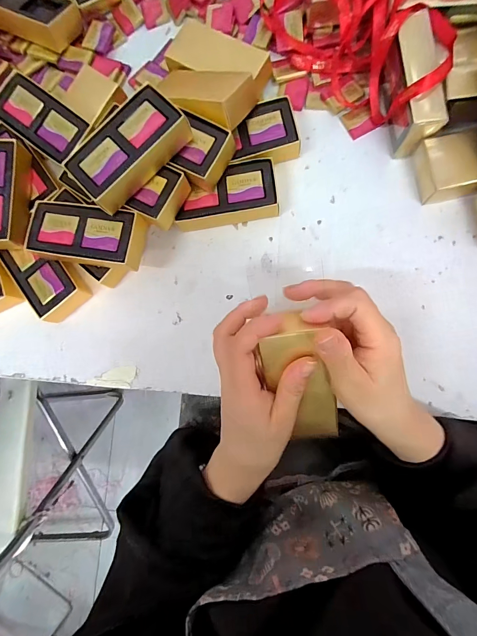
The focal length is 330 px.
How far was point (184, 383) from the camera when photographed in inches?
14.32

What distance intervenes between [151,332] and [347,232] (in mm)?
246

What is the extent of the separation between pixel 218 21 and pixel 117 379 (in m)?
0.453

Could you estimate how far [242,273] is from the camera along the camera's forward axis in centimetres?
37.1

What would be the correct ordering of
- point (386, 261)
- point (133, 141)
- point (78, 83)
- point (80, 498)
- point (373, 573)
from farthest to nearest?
point (80, 498), point (78, 83), point (386, 261), point (133, 141), point (373, 573)

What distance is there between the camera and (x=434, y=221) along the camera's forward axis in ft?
1.153

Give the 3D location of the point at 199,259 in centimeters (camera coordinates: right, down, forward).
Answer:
(-4.5, -6.8, 37.9)

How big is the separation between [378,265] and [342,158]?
0.431ft

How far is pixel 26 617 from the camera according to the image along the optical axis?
3.769ft

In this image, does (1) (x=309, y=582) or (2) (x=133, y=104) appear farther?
(2) (x=133, y=104)

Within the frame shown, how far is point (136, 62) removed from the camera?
43.0cm

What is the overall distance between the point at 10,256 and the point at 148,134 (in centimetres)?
21.7

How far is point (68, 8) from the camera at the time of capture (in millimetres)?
405

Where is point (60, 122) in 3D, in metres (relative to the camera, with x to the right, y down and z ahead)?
(-0.192, -0.211, 0.354)

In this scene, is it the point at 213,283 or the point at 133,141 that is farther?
the point at 213,283

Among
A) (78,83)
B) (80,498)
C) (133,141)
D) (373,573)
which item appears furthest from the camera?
(80,498)

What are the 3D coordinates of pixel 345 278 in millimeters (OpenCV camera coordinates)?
(115, -43, 354)

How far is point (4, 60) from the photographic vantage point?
441mm

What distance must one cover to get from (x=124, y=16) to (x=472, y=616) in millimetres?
679

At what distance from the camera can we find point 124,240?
0.327m

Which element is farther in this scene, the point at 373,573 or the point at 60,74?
the point at 60,74

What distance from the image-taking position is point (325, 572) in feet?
0.789

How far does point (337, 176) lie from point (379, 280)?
0.128 m
